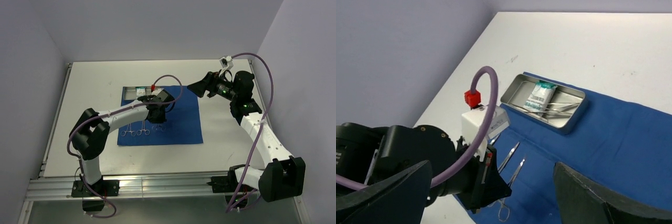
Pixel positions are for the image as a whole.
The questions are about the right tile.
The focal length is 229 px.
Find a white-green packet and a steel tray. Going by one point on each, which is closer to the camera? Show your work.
White-green packet: at (537, 96), depth ≈ 50.9 cm
Steel tray: at (573, 116), depth ≈ 43.4 cm
Comparison: 43.4 < 50.9
Closer: steel tray
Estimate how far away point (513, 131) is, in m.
0.534
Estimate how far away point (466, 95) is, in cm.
31.2
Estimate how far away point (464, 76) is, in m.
0.770
